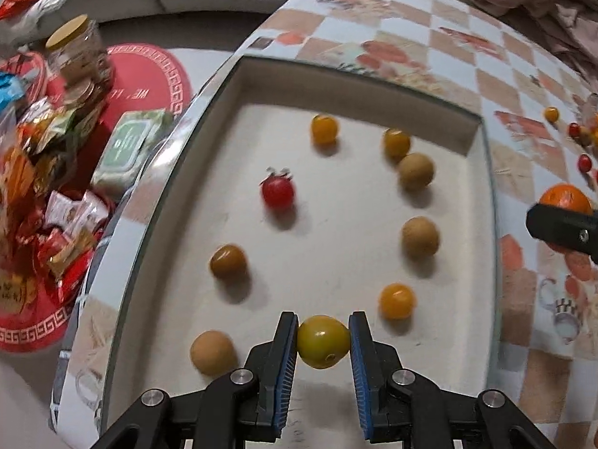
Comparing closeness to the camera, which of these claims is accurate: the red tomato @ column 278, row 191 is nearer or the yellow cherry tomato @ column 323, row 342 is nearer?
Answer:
the yellow cherry tomato is nearer
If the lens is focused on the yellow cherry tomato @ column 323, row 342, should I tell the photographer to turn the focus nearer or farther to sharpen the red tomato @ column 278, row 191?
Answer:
farther
